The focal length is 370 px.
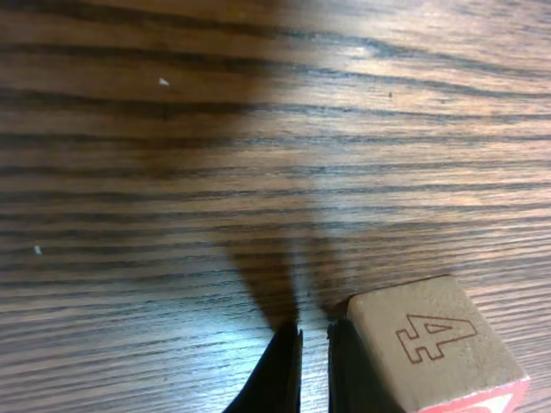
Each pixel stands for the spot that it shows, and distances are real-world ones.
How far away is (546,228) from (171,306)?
0.313 feet

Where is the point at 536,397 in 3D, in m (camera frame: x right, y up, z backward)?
(0.122, -0.089, -0.161)

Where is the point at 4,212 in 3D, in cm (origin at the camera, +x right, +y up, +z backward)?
(-4.3, -0.1, -6.3)

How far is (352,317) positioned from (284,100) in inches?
2.17

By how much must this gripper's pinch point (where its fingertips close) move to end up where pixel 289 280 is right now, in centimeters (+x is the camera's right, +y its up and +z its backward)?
(-0.5, 1.7, 1.0)

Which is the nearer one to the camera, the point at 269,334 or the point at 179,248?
the point at 179,248

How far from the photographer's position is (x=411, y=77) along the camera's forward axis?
6.1 cm

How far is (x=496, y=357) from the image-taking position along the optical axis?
75 mm

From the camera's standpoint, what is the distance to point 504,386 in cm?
7.0

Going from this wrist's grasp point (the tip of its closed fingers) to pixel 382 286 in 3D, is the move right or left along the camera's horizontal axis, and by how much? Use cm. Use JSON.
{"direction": "right", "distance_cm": 1.9}

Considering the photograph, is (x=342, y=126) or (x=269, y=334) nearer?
(x=342, y=126)

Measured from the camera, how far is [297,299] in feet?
0.29

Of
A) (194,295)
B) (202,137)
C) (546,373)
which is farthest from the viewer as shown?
(546,373)

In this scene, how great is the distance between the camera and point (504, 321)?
0.376ft

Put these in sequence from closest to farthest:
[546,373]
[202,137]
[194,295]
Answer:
[202,137] < [194,295] < [546,373]

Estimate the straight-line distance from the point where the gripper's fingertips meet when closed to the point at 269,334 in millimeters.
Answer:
10

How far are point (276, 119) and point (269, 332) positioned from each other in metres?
0.06

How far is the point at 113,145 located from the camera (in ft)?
0.20

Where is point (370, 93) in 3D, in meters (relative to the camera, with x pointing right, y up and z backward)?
(0.016, 0.019, -0.062)

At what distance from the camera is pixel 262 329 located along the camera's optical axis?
0.305 feet

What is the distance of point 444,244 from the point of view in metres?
0.09

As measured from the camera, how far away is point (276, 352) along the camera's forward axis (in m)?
0.07

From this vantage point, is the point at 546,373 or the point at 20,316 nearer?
the point at 20,316

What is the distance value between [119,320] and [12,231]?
0.093 feet

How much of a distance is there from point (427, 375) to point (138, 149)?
69 mm

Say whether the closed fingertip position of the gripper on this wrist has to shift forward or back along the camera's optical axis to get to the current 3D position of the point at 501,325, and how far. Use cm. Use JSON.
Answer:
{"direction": "forward", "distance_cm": 2.1}
